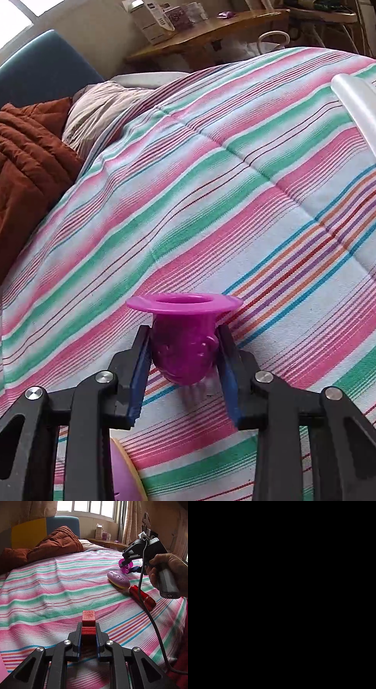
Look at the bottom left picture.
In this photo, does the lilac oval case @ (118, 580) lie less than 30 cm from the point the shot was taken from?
yes

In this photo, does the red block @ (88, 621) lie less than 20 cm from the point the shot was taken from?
yes

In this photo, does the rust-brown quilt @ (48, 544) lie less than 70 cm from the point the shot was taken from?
yes

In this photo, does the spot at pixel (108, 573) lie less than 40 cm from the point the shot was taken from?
yes

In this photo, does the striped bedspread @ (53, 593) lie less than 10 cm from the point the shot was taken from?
no

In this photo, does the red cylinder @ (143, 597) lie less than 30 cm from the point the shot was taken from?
yes

